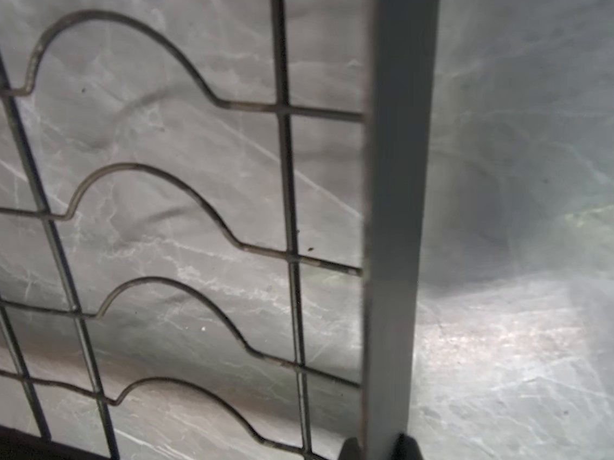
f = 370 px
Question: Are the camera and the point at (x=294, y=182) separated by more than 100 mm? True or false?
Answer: True.

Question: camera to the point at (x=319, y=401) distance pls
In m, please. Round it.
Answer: 0.15 m.

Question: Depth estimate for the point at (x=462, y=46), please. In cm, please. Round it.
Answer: 9 cm.

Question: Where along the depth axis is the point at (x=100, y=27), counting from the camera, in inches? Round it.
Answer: 5 in.

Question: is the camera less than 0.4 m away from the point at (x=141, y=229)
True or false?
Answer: True.

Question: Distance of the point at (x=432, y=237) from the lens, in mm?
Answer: 109 mm.

